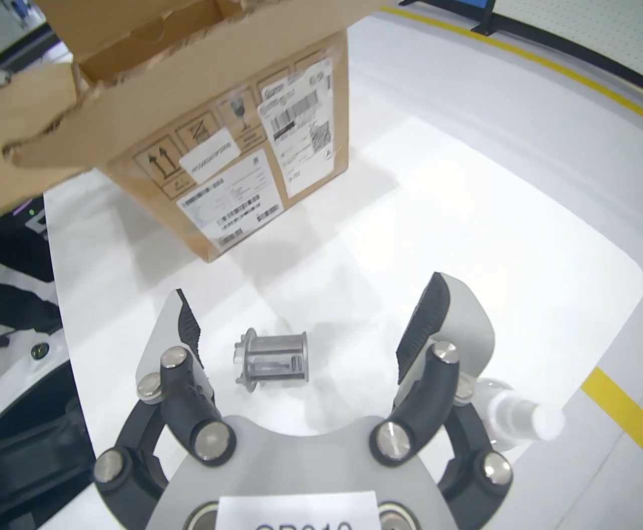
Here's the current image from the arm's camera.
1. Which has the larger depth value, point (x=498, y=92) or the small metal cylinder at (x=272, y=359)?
Point (x=498, y=92)
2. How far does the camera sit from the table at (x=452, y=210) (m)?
~0.292 metres
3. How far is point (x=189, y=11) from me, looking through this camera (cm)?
~33.4 centimetres
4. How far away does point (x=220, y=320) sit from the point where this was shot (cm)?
~27.3 centimetres
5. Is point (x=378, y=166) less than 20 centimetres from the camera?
No
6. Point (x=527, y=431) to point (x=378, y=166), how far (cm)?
~31.6 centimetres
